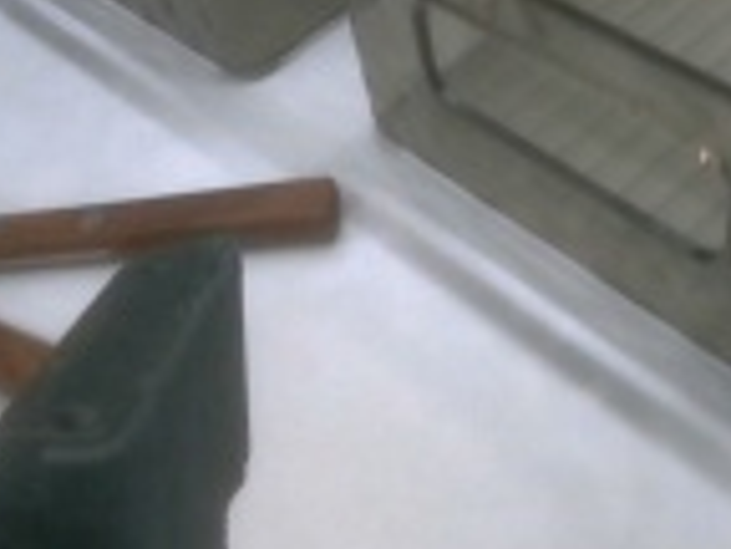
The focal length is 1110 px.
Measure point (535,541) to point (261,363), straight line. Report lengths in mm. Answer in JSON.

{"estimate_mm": 76}

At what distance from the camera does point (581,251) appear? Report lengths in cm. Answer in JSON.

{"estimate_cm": 24.7}

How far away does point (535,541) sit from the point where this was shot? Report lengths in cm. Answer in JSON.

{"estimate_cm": 21.4}

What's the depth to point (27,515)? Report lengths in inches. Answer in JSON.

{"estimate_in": 2.7}

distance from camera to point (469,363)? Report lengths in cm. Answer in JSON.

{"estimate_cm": 24.4}

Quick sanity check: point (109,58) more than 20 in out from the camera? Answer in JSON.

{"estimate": false}

